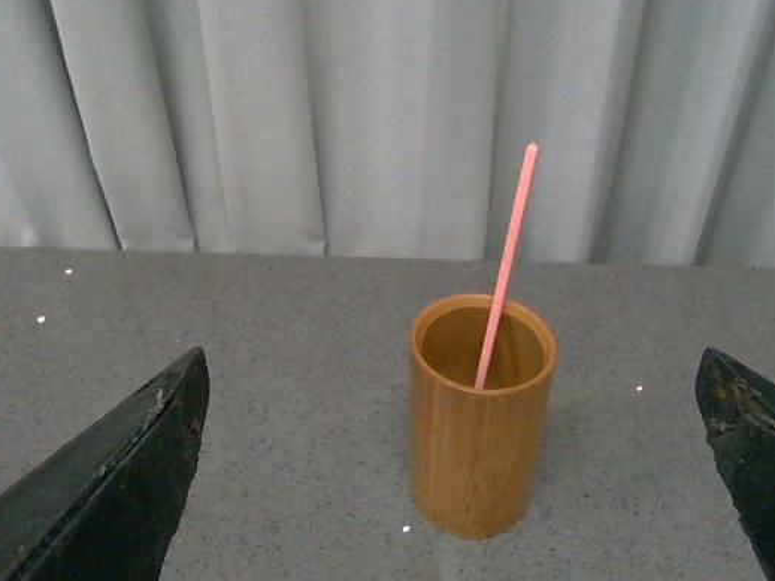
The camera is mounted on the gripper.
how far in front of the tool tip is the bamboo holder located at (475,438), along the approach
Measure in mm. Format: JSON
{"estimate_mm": 143}
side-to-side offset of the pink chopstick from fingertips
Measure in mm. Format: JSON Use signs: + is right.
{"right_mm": 72}
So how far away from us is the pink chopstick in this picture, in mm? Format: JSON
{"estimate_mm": 348}
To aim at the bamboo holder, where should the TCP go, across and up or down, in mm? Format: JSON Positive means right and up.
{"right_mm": 36, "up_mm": -186}
